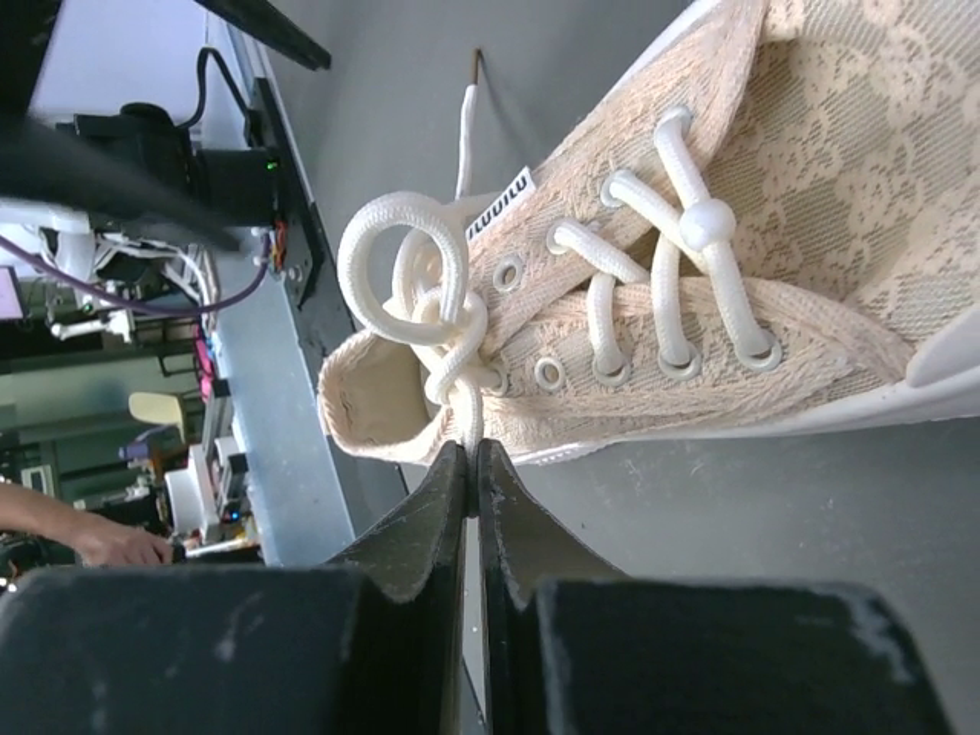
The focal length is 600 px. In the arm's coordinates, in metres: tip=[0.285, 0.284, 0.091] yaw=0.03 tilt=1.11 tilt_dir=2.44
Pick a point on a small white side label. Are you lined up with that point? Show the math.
Small white side label: pixel (522, 187)
Going straight down, the gripper lands at: (525, 441)
Offset right in the picture ≈ -0.006 m
Offset up in the picture ≈ 0.064 m
Picture right, in the arm's axes = (cos(yaw), sin(yaw)) = (cos(0.03), sin(0.03)) = (1.000, 0.030)
Picture up, in the arm's axes = (-sin(yaw), cos(yaw)) = (-0.030, 1.000)
Move = offset right · picture right + offset up · picture up = -0.006 · (1.000, 0.030) + 0.064 · (-0.030, 1.000) = (-0.008, 0.064) m
New position = tip + move = (0.285, 0.284) + (-0.008, 0.064) = (0.277, 0.348) m
Distance to move = √((-0.008)² + 0.064²) = 0.064 m
Lined up (within 0.02 m)? 0.064 ≥ 0.02, so no
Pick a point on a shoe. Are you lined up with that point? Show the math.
Shoe: pixel (579, 337)
Going straight down, the gripper lands at: (525, 441)
Offset right in the picture ≈ 0.020 m
Offset up in the picture ≈ 0.030 m
Picture right, in the arm's axes = (cos(yaw), sin(yaw)) = (cos(0.03), sin(0.03)) = (1.000, 0.030)
Picture up, in the arm's axes = (-sin(yaw), cos(yaw)) = (-0.030, 1.000)
Move = offset right · picture right + offset up · picture up = 0.020 · (1.000, 0.030) + 0.030 · (-0.030, 1.000) = (0.019, 0.031) m
New position = tip + move = (0.285, 0.284) + (0.019, 0.031) = (0.304, 0.315) m
Distance to move = √(0.019² + 0.031²) = 0.036 m
Lined up (within 0.02 m)? 0.036 ≥ 0.02, so no
